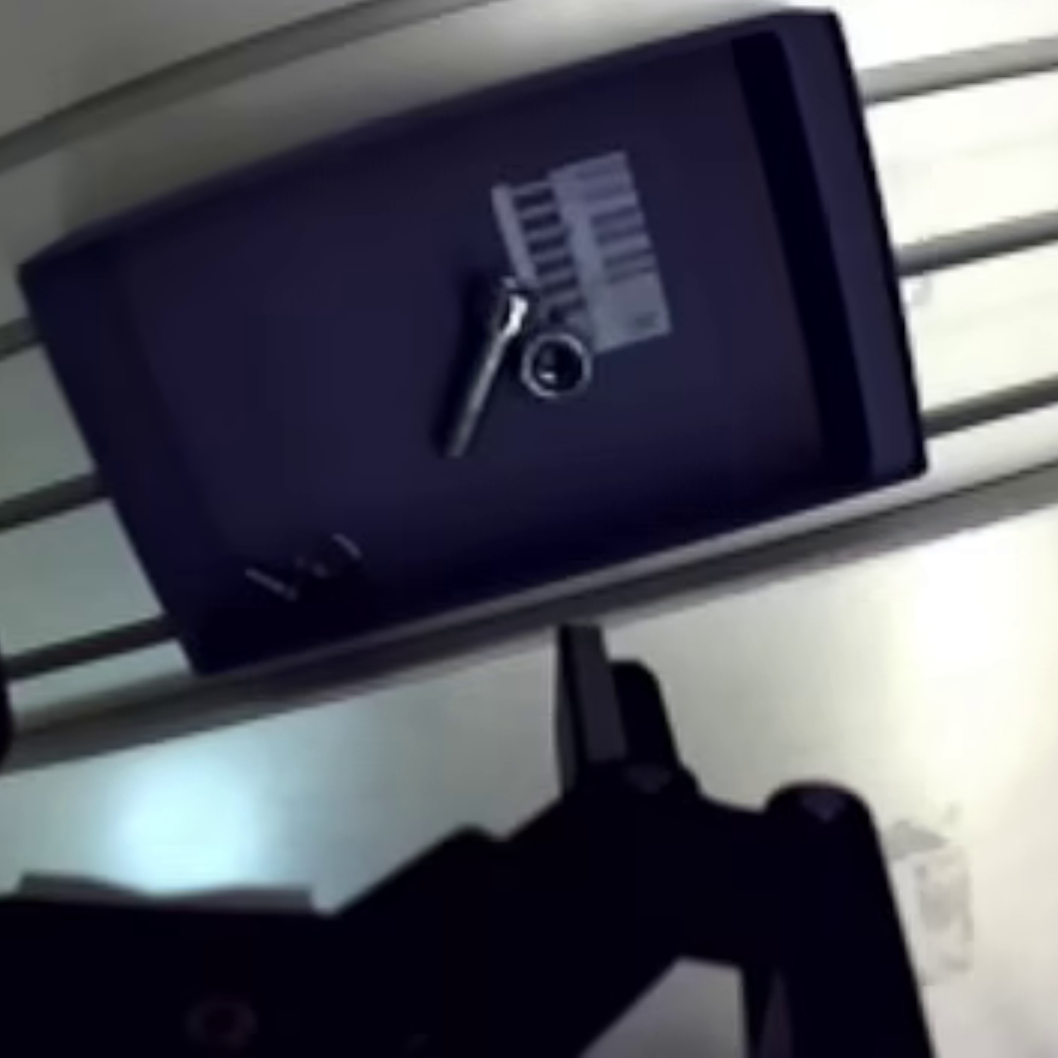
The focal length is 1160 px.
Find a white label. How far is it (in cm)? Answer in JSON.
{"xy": [570, 214], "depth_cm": 28.5}
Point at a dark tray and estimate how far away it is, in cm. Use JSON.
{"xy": [256, 313], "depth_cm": 29.6}
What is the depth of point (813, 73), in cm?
25.0
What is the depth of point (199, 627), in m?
0.310
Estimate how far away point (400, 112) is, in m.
0.272
